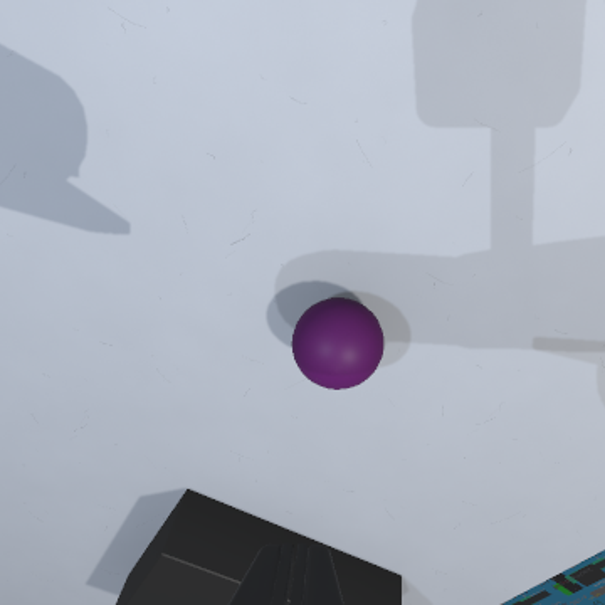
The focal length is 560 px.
Say how far the tool tip is from the ball. Use inches. Number only. Answer: 4.9
How far does pixel [471, 348] lie from the point of view of this shot in inches? Number only. Answer: 11.4
Measure the sideways offset of pixel [471, 348] from the jaws. Use inches. Answer: right: 2.8
